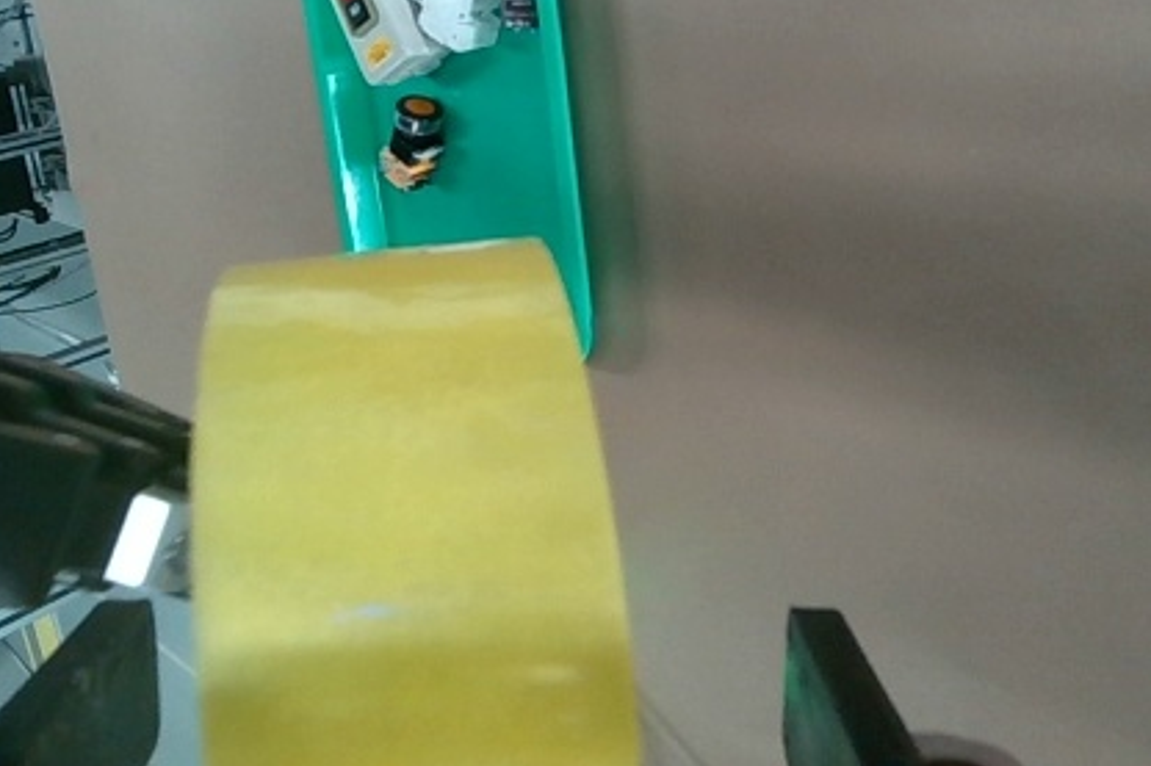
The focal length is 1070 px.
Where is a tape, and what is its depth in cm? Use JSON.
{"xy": [419, 709], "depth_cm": 11.9}
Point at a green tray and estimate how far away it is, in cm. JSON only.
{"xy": [504, 183], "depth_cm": 77.2}
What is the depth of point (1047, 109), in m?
0.508
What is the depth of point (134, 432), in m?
0.211
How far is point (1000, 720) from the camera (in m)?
0.619
